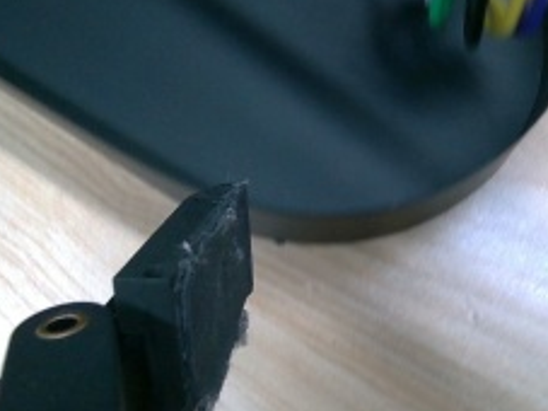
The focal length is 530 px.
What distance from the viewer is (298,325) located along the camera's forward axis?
0.147 metres

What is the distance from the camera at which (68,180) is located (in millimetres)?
168

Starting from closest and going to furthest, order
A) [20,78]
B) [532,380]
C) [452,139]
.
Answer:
[532,380] → [452,139] → [20,78]

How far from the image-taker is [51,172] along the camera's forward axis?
169mm

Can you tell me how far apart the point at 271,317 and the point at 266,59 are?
0.082m

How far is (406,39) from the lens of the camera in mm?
168

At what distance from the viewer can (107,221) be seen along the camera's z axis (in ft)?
0.533

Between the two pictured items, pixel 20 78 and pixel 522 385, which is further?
pixel 20 78

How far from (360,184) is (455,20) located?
6.8 centimetres

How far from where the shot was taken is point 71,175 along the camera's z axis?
168 mm

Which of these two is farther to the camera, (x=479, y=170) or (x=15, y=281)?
(x=15, y=281)

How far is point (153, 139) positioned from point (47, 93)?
3.8 centimetres

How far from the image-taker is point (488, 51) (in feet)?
0.536

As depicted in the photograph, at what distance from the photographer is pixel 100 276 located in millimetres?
157

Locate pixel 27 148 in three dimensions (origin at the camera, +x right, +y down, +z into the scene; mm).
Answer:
(-73, -17, 173)

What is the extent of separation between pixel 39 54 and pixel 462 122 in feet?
0.447

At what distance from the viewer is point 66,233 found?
0.163 m

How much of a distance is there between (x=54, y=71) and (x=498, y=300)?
15.4 centimetres

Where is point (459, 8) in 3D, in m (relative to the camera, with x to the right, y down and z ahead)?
(0.063, -0.067, 0.169)

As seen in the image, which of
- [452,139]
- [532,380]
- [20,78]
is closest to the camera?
[532,380]

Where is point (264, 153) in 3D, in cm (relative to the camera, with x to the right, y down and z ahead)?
(-0.2, -1.6, 16.2)

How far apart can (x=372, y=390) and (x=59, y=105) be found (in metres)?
0.127

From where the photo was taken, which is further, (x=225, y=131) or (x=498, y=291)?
(x=225, y=131)
